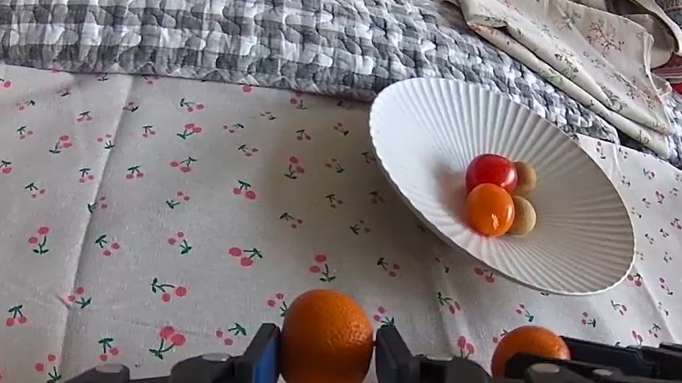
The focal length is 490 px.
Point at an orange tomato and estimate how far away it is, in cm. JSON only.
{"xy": [490, 204], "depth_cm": 30.2}
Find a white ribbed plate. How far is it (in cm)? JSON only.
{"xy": [427, 125], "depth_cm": 36.1}
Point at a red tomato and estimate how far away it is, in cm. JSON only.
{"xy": [493, 169], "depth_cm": 32.8}
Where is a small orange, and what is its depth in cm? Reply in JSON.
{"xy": [326, 334], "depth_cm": 13.7}
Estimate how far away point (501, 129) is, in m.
0.387
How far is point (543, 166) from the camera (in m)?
0.375
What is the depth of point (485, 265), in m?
0.248
